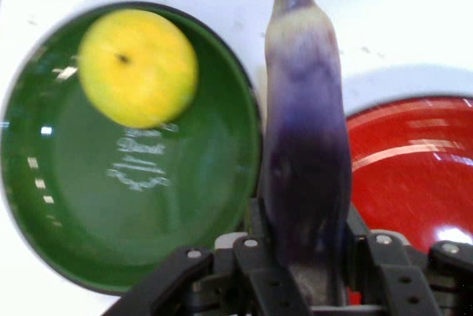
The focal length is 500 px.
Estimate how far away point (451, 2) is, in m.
0.35
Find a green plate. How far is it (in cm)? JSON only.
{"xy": [66, 214], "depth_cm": 42.2}
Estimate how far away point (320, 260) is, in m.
0.14
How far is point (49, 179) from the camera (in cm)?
42.8
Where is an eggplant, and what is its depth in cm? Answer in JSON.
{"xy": [306, 139], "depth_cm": 14.5}
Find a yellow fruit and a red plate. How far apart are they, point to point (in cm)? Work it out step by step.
Yellow fruit: pixel (137, 67), depth ≈ 34.0 cm
Red plate: pixel (415, 181), depth ≈ 34.4 cm
Offset in the image plane ≈ 20.3 cm
Depth offset = 34.4 − 34.0 = 0.4 cm
Total distance = √(offset in the image plane² + depth offset²) = √(20.3² + 0.4²) = 20.3 cm
